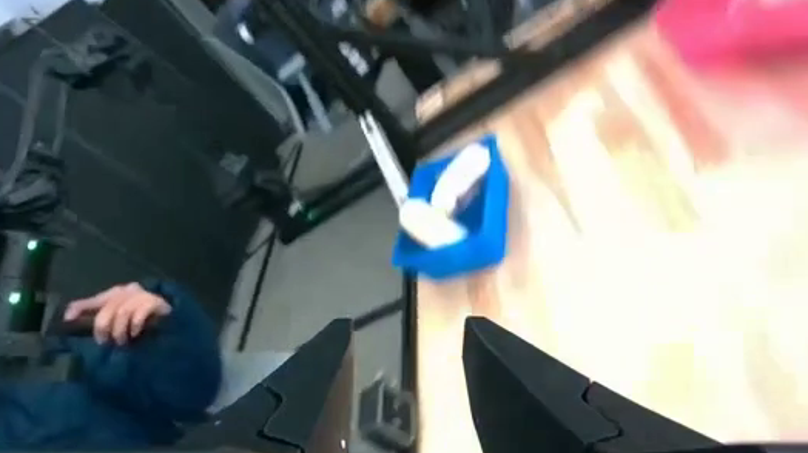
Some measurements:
**Looking at this frame, how far are the fingertips from the blue basket seen at x=467, y=256? No need to be exact.**
roughly 41 cm

